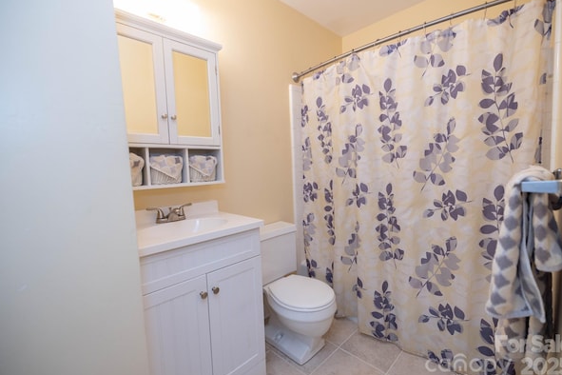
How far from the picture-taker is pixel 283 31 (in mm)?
1953

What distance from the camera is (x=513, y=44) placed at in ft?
3.67

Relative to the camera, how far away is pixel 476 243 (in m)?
1.26

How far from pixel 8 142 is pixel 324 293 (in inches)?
60.3

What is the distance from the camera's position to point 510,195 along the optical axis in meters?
0.55

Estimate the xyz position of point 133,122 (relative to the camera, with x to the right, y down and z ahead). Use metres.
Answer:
(-0.73, -0.32, 1.22)

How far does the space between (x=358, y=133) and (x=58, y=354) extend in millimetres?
1741

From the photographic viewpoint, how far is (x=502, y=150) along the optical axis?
1.17 metres

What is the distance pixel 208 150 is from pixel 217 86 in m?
0.39

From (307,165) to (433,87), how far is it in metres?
1.06

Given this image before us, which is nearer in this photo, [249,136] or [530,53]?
[530,53]

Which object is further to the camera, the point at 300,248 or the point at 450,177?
the point at 300,248

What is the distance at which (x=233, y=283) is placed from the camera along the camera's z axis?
1.23 metres

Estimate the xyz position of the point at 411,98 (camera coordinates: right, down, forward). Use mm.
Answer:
(775, -528, 1400)

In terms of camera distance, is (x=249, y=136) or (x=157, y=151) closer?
(x=157, y=151)

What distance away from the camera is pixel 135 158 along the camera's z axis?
1208 mm

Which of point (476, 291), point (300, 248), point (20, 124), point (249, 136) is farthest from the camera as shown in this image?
point (300, 248)

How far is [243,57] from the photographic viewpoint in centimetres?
173

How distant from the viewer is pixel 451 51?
127 centimetres

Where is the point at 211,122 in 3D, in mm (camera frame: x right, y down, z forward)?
(-417, -394, 1468)

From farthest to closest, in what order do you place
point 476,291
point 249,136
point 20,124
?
point 249,136 > point 476,291 > point 20,124

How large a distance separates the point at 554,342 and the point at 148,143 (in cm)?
160

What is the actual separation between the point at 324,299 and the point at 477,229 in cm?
93
